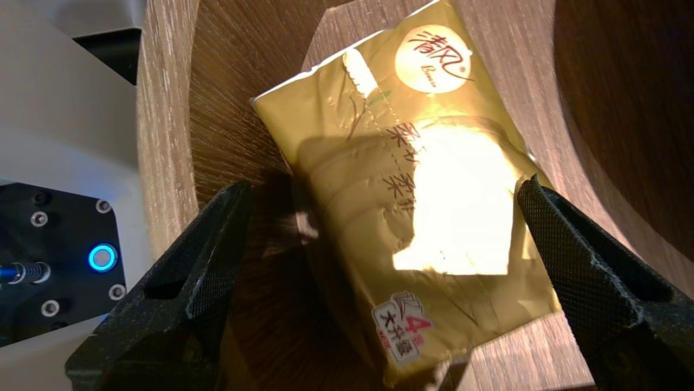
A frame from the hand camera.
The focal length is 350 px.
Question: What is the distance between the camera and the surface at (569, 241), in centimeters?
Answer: Maybe 7.8 cm.

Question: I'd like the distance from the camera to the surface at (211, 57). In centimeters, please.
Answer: 13.3 cm from the camera.

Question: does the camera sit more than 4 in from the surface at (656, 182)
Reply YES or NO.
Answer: YES.

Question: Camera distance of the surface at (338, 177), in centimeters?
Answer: Roughly 13.0 cm from the viewpoint.

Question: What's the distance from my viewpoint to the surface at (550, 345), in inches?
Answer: I'd say 7.0 in.

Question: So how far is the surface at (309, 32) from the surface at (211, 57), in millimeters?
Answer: roughly 90 mm

